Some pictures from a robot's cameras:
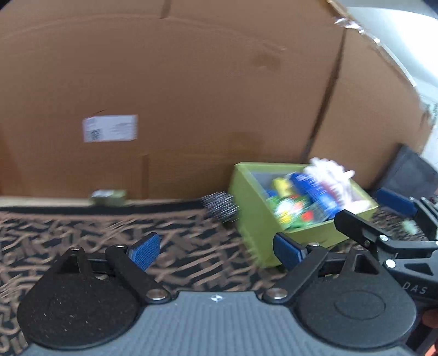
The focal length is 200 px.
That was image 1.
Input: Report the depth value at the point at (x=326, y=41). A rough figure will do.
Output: 11 inches
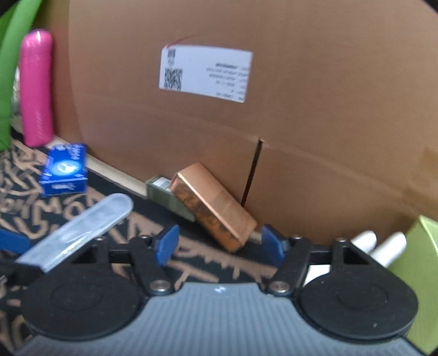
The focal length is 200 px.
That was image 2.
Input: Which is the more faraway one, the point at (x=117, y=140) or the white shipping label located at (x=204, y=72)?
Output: the point at (x=117, y=140)
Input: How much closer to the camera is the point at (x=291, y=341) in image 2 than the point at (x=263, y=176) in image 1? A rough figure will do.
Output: 13 inches
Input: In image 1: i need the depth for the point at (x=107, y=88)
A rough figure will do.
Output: 9 inches
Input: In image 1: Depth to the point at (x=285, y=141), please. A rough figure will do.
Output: 15 inches
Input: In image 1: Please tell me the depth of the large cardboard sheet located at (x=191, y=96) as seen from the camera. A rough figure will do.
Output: 11 inches
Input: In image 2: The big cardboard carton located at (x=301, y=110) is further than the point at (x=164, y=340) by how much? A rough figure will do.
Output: 4 inches
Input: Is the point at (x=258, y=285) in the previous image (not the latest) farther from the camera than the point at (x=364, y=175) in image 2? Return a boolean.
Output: true
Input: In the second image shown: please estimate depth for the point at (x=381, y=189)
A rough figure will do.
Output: 6 inches
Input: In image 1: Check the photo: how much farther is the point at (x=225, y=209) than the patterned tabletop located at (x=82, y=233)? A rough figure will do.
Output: 3 inches
